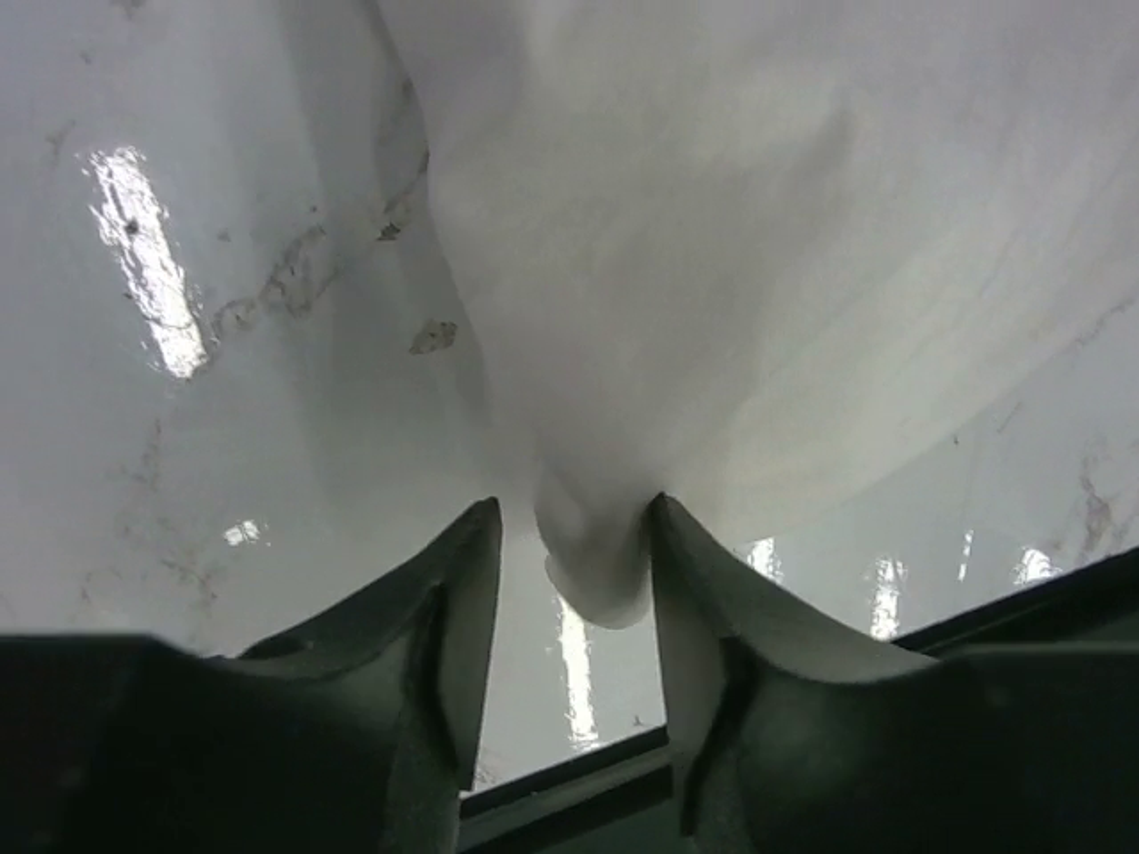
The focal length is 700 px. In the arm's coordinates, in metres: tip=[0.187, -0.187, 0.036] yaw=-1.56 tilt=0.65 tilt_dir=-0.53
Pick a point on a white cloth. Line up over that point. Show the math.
White cloth: at (760, 241)
Spot straight below the gripper: (538, 478)
Offset right in the image ≈ 0.059 m
Offset up in the image ≈ 0.054 m
Image right, in the arm's axes = (cos(yaw), sin(yaw)) = (cos(-1.56), sin(-1.56)) = (0.011, -1.000)
Image up, in the arm's axes = (-sin(yaw), cos(yaw)) = (1.000, 0.011)
Move = offset right × image right + offset up × image up = 0.059 × (0.011, -1.000) + 0.054 × (1.000, 0.011) = (0.055, -0.058) m
Goal = tip + move = (0.187, -0.187) + (0.055, -0.058) = (0.242, -0.245) m
Distance to move = √(0.055² + (-0.058)²) = 0.080 m
Lined up to begin with (within 0.02 m)? 0.080 ≥ 0.02, so no
